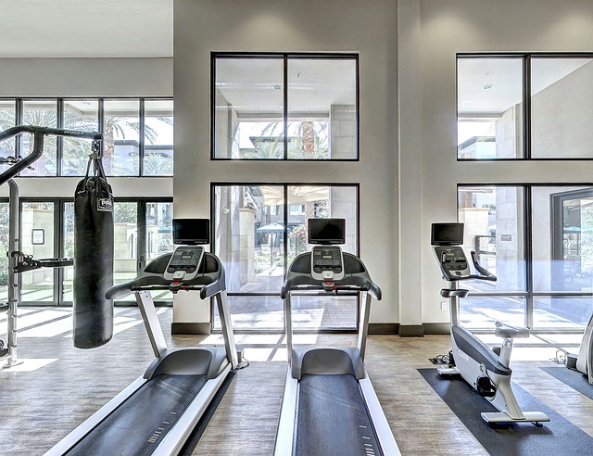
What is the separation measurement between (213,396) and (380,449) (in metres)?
1.62

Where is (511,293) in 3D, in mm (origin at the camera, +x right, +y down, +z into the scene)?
(3370, 1022, 5391)

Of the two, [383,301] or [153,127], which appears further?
[153,127]

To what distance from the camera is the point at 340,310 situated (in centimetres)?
555

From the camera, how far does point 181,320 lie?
17.3 ft

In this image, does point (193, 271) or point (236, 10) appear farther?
point (236, 10)

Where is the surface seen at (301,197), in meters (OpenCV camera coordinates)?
(0.08, -0.48, 5.45)

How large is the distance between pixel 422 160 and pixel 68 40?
22.1 ft

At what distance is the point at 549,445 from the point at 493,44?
532 cm

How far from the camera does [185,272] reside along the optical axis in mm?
3543

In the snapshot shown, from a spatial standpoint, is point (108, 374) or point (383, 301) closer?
point (108, 374)

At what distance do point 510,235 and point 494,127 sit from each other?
173 cm

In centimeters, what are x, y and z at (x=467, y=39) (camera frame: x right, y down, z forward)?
(262, -289, 528)

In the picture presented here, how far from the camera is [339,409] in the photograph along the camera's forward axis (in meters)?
2.81

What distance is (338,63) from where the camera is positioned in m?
5.48

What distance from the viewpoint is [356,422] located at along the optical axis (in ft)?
8.63

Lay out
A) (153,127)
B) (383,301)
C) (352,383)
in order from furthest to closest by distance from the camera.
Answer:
1. (153,127)
2. (383,301)
3. (352,383)

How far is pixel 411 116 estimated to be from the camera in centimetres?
515

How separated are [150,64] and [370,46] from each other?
4517 millimetres

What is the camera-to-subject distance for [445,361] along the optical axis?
4176 millimetres

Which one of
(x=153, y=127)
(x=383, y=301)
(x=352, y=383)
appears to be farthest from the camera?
(x=153, y=127)

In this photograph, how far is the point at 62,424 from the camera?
2869 millimetres

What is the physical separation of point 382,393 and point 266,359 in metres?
1.56
